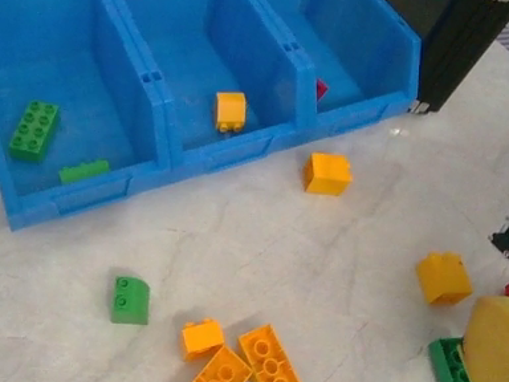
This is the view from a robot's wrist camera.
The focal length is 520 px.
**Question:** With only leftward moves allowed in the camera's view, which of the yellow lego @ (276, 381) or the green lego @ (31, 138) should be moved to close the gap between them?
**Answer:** the yellow lego

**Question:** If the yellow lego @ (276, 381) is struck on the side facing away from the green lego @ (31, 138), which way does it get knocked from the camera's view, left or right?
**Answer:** left

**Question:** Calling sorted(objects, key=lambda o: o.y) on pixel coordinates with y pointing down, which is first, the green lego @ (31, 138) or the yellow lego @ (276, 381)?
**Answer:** the green lego

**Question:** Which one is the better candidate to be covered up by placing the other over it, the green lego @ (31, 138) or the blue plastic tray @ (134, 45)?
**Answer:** the green lego

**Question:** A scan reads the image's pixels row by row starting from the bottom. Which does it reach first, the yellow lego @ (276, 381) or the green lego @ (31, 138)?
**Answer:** the yellow lego

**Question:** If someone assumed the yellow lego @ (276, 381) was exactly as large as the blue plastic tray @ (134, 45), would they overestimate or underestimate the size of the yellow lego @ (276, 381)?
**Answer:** overestimate

